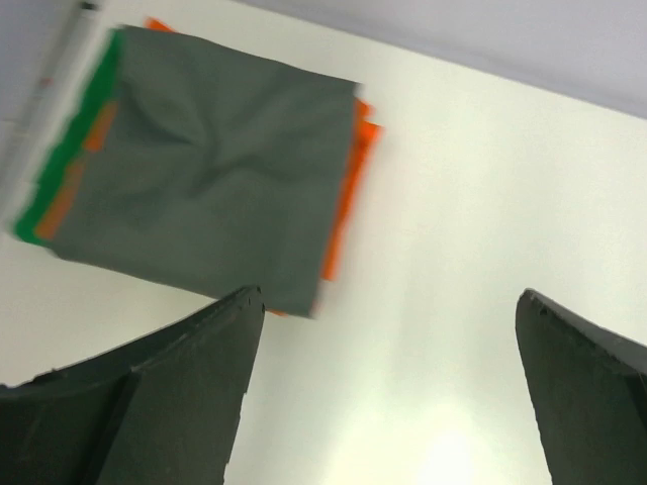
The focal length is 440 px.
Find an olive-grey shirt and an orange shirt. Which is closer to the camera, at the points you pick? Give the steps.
Olive-grey shirt: pixel (206, 202), depth ≈ 34.8 cm
Orange shirt: pixel (350, 192), depth ≈ 39.2 cm
Compare the depths: 34.8 < 39.2
Closer to the camera: olive-grey shirt
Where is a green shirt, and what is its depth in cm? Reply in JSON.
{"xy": [70, 152], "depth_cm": 35.3}
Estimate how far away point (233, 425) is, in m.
0.125
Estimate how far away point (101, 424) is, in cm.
6.8
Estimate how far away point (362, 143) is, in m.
0.394
